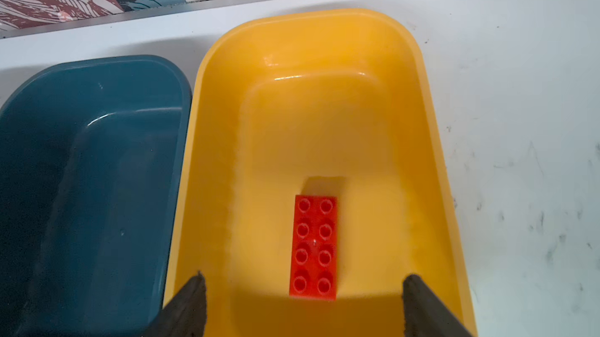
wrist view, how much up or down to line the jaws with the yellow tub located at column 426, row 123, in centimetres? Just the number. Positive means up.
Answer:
1.0
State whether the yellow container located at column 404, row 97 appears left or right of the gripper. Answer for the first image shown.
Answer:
right
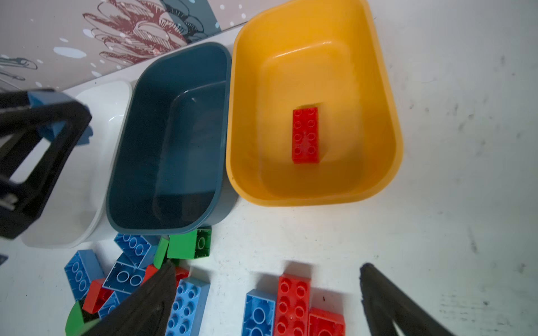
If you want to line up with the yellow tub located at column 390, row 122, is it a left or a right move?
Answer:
right
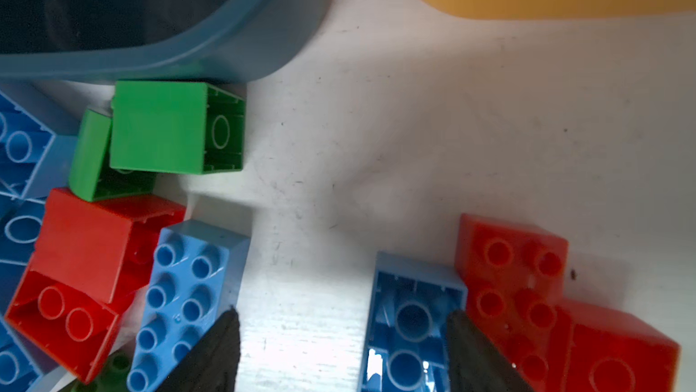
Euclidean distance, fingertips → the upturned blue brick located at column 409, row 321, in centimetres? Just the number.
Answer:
3.0
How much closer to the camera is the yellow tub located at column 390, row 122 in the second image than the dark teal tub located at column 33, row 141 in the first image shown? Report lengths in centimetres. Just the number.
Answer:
7.5
